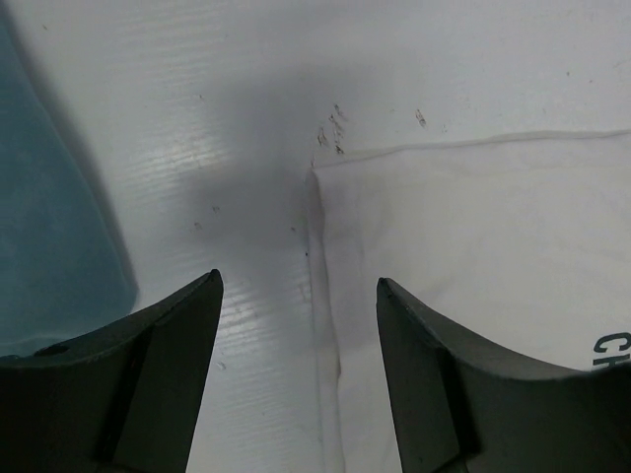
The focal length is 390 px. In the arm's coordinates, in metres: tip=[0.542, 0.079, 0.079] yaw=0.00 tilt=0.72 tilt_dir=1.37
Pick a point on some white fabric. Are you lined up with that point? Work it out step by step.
White fabric: pixel (507, 234)
Going straight down, the gripper lands at: (284, 251)
Offset right in the picture: about 0.132 m
Offset up in the picture: about 0.007 m
Picture right, in the arm's axes = (cos(yaw), sin(yaw)) = (cos(0.00), sin(0.00)) = (1.000, 0.000)
Picture up, in the arm's axes = (-sin(yaw), cos(yaw)) = (0.000, 1.000)
Move = offset right * picture right + offset up * picture up = 0.132 * (1.000, 0.000) + 0.007 * (0.000, 1.000) = (0.132, 0.007) m
Goal = tip + move = (0.542, 0.079) + (0.132, 0.007) = (0.674, 0.086) m
Length of the move = sqrt(0.132^2 + 0.007^2) = 0.132 m
Lined up (within 0.02 m)? 0.132 >= 0.02, so no
